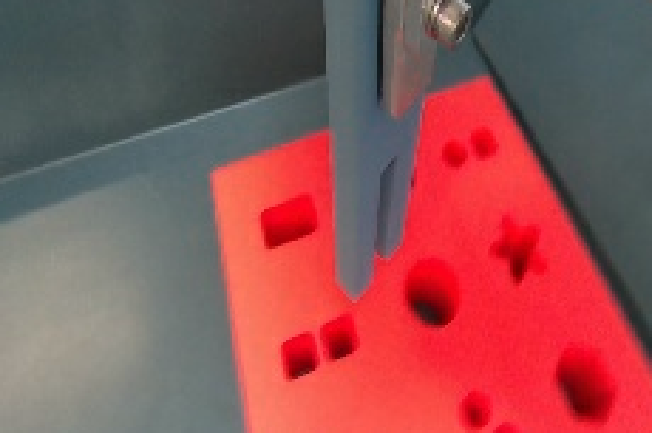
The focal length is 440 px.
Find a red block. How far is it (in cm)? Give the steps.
Pixel: (489, 366)
Edges: (243, 394), (598, 276)
Span in pixels = √((598 - 243)² + (394 - 276)²) = 374 px
Real span ≈ 22.9 cm
Depth = focal length × real span / span in pixels = 440 × 22.9 / 374 = 26.9 cm
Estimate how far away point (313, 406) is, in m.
0.246
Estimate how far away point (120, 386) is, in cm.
29.5
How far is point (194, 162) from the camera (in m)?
0.382
